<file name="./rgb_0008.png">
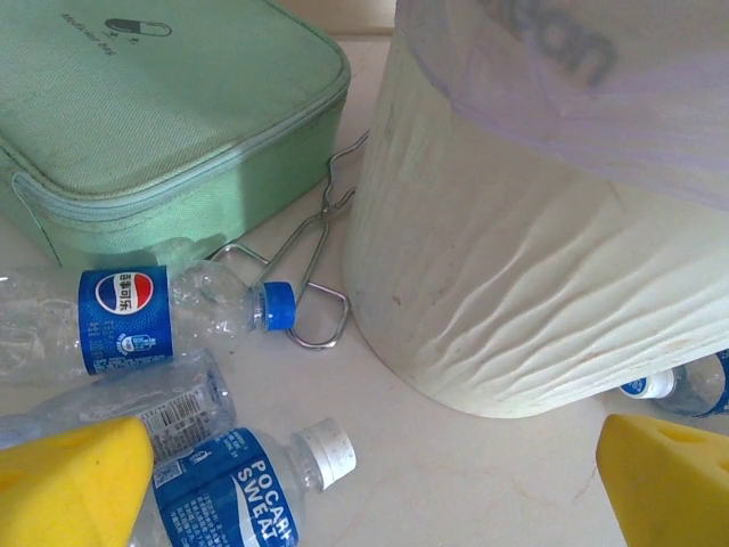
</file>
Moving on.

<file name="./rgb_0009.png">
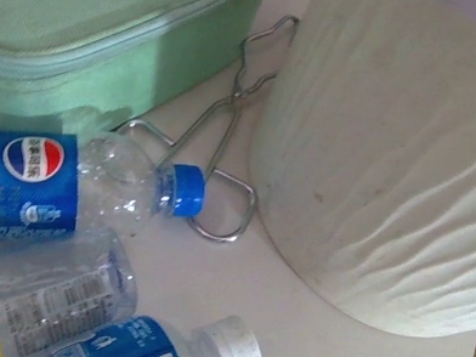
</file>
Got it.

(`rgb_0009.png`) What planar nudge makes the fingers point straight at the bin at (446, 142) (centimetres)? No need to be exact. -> Correction is 8 cm right and 1 cm up.
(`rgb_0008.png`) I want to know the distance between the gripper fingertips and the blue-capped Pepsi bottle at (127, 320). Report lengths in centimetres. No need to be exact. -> Something like 18 cm.
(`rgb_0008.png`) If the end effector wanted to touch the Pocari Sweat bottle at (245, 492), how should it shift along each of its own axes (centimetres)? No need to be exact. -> The fingertips need to go 5 cm left, 9 cm down and 6 cm forward.
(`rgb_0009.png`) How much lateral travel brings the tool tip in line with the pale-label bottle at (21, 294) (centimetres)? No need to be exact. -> 9 cm left.
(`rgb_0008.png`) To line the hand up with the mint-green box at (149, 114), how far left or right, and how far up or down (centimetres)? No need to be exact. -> Move 12 cm left and 4 cm up.
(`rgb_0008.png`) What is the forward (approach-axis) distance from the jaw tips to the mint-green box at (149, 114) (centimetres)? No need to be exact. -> Roughly 19 cm ahead of the tips.
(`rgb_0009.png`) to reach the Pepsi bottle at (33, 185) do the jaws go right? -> no
